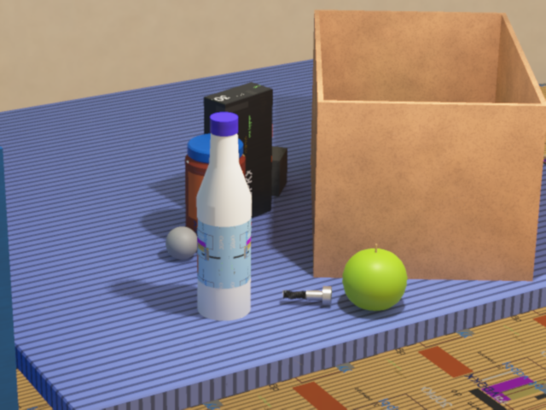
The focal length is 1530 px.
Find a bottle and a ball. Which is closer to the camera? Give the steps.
Bottle: at (223, 228), depth ~ 166.2 cm
Ball: at (182, 243), depth ~ 182.9 cm
Compare the depths: 166.2 < 182.9
Closer: bottle
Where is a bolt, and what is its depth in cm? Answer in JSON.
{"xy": [311, 295], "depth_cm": 173.7}
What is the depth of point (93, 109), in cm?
234.6
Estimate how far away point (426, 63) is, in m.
2.096
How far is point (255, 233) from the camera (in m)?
1.927
